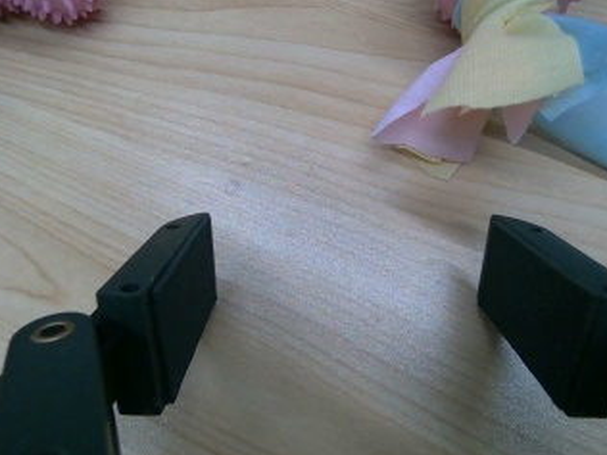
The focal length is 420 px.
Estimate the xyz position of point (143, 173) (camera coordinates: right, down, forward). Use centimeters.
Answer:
(-4.7, -1.6, 12.5)

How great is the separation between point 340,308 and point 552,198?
70mm

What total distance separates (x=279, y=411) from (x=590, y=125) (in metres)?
0.11

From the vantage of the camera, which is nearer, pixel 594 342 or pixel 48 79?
pixel 594 342

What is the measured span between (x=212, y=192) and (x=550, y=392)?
9.4 cm

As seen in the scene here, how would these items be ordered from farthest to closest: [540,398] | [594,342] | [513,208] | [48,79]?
[48,79] > [513,208] > [540,398] > [594,342]

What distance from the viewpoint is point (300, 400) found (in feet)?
0.31

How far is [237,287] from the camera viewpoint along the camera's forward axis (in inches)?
4.21

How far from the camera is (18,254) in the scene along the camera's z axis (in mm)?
113

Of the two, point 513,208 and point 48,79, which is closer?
point 513,208

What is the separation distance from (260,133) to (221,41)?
4.7 centimetres

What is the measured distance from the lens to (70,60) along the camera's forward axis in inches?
5.87

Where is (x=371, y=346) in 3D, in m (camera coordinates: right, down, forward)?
(0.016, 0.028, 0.099)

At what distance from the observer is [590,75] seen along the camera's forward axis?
83 mm

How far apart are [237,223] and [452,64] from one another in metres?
0.07

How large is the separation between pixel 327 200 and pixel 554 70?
2.44 inches

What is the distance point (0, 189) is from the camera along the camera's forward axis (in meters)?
0.12

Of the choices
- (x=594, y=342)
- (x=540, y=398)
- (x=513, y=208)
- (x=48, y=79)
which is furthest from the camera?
(x=48, y=79)

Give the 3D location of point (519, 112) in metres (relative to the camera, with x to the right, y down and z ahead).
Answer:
(0.052, -0.028, 0.099)

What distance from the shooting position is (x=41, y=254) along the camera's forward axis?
113mm

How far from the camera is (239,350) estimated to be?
0.10m

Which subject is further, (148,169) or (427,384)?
(148,169)

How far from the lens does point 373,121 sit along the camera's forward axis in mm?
132
